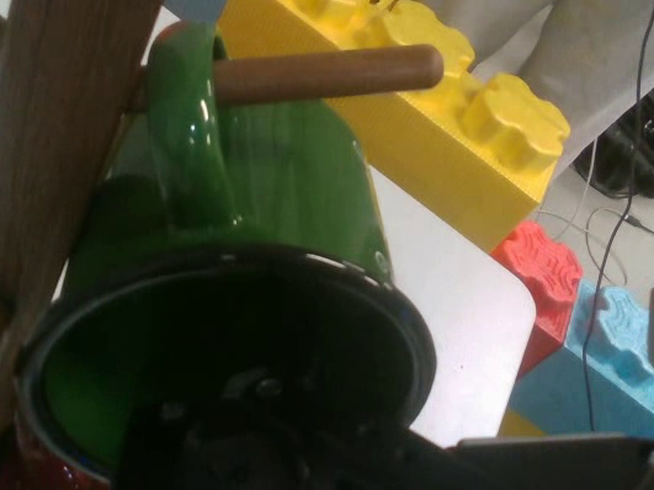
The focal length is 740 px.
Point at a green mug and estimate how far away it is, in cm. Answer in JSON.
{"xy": [228, 262], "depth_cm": 13.3}
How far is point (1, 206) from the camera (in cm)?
15.4
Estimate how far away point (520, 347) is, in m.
0.54
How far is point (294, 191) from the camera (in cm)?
15.8
